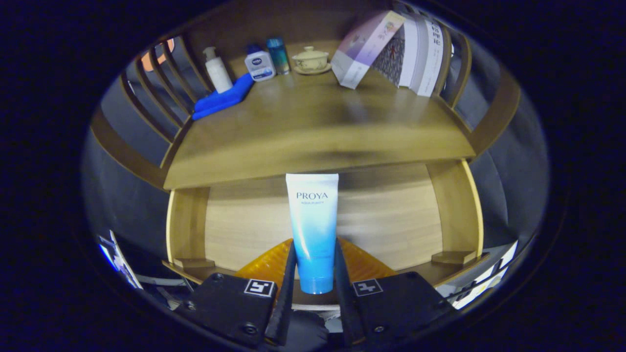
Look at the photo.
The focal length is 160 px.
Where along the depth axis is the tube at <313, 230>, counting from the camera?
11.7 cm

Estimate the true distance between the point at <308, 187> and the point at <448, 154>.
19.7 cm

How much more distant than the countertop at <313, 132> is the open drawer at <391, 209>?
4.0 cm

depth of the blue cloth at <223, 98>
25.4 cm

So how far away from us is the point at <418, 104> in this picture?
20.6 cm

From this vantage point, how far off is the point at <448, 154>?
15.7 cm

Identify the one closer to the camera: the point at <241, 105> or the point at <213, 170>.
the point at <213, 170>

So how far away from us is the point at <308, 187> in this picture?
11.6 cm

